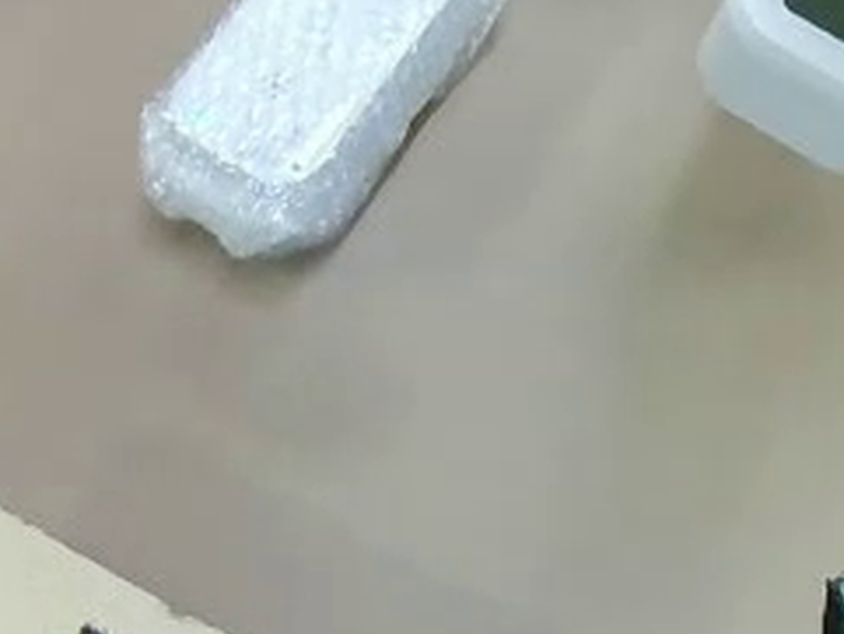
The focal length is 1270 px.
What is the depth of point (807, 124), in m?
0.36
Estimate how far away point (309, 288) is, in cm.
49.9
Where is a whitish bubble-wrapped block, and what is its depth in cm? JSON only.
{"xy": [271, 138], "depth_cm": 46.9}
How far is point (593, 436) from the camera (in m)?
0.47
